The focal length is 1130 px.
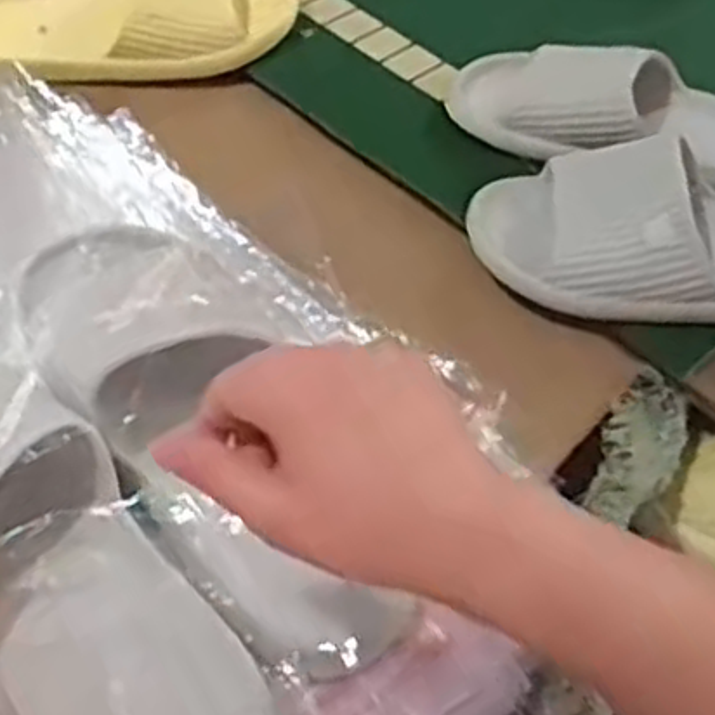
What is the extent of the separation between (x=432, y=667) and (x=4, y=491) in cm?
20.6

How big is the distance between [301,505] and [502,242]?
0.34 m

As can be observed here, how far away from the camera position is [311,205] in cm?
74.0

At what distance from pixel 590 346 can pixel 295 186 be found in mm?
219

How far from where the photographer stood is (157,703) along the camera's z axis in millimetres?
480

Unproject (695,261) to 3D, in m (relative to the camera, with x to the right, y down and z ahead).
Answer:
(0.196, -0.057, 0.655)

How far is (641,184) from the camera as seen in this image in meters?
0.66

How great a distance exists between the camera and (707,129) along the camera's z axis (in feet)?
2.54

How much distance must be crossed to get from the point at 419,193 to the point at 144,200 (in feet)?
0.59

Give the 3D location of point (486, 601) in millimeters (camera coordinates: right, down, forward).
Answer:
(45, 83, 400)

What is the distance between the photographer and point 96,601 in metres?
0.49

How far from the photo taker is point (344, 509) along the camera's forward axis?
0.40 metres

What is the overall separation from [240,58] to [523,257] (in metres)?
0.26

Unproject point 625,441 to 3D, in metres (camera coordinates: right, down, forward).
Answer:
(0.148, 0.045, 0.630)

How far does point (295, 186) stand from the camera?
74.3cm

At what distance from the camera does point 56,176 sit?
2.206ft

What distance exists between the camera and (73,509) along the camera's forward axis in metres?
0.51

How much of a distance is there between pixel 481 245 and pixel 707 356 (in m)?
0.15
